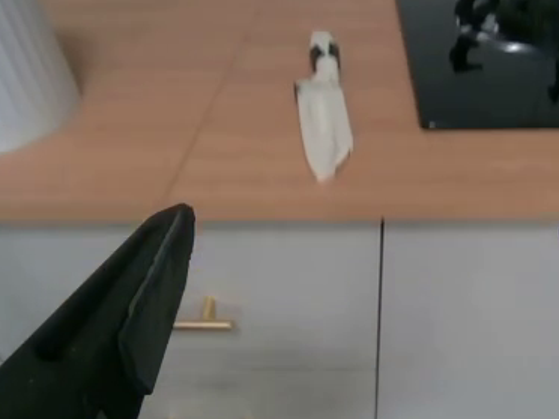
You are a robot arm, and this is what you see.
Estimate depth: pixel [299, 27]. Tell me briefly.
Seen from the camera, pixel [299, 27] lies at a depth of 598 mm.
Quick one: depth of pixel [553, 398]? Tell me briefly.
In camera coordinates, pixel [553, 398] has a depth of 530 mm.
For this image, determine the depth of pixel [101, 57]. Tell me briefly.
From the viewpoint of this photo, pixel [101, 57] is 571 mm away.
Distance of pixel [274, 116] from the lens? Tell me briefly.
Pixel [274, 116] appears at a camera distance of 439 mm.
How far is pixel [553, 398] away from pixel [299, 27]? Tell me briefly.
Pixel [299, 27] lies at a distance from pixel [553, 398] of about 533 mm.
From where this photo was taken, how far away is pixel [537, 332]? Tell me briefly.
From where the picture was taken, pixel [537, 332] is about 436 mm away.
